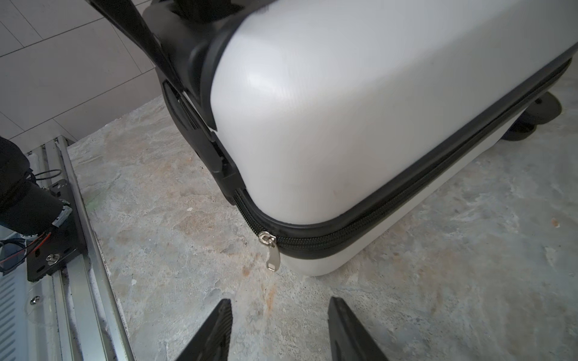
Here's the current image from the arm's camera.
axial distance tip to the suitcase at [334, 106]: 2.3 cm
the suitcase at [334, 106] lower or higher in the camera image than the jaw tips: higher
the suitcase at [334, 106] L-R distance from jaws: right: 2.0 cm
